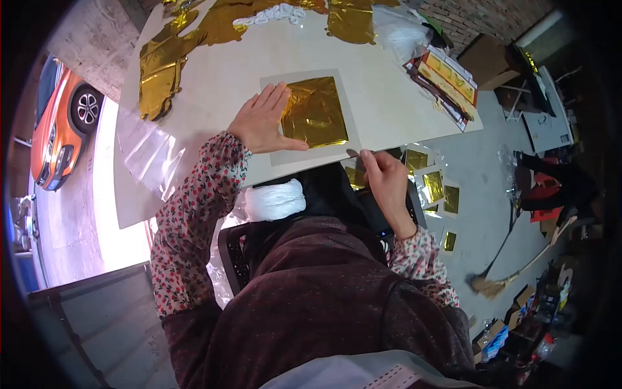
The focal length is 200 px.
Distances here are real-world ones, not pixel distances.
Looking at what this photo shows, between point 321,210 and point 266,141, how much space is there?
27.2cm

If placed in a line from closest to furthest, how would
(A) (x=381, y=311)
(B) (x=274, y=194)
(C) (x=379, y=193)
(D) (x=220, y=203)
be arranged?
(A) (x=381, y=311)
(D) (x=220, y=203)
(C) (x=379, y=193)
(B) (x=274, y=194)

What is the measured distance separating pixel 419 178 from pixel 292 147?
0.760 meters

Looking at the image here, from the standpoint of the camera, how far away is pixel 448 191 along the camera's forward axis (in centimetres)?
88.2

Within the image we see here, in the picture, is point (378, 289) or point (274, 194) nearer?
point (378, 289)

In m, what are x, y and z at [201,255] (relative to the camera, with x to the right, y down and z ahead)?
(-0.177, 0.097, 0.264)

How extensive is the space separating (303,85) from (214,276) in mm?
1187

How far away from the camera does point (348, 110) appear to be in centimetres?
35.6

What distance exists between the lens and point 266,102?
32.4 cm

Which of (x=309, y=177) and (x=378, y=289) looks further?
(x=309, y=177)

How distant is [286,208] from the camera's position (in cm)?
50.2

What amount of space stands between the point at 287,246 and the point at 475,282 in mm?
1784

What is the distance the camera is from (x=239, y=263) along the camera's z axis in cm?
47.7

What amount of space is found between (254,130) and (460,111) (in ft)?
1.589

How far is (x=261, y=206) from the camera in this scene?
0.485m

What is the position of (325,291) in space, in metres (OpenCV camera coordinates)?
(0.015, 0.131, 0.245)

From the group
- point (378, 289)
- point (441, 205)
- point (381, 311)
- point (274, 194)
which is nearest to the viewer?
point (381, 311)

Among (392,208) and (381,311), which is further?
(392,208)

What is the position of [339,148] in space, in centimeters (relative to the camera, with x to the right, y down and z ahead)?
(4.5, -8.0, 34.9)

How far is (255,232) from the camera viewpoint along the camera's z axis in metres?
0.521

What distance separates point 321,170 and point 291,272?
12.05 inches

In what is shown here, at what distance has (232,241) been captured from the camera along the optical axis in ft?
1.581

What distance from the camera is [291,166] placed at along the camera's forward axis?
33.4 cm
